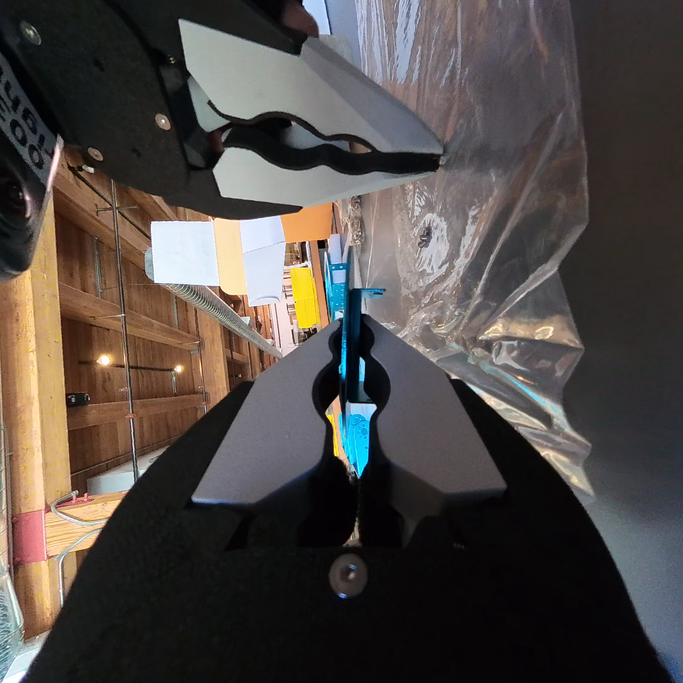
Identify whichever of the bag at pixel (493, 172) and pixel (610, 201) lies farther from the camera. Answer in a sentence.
The farther one is the bag at pixel (493, 172).
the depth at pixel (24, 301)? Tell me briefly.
Roughly 99.4 inches from the viewpoint.
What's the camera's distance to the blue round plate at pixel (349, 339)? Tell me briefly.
4.7 inches or so.
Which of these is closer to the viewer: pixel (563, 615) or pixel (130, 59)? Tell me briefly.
Closer: pixel (563, 615)
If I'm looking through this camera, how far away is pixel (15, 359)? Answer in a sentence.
Its depth is about 96.9 inches.
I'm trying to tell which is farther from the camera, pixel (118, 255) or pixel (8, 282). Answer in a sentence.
My answer is pixel (118, 255).
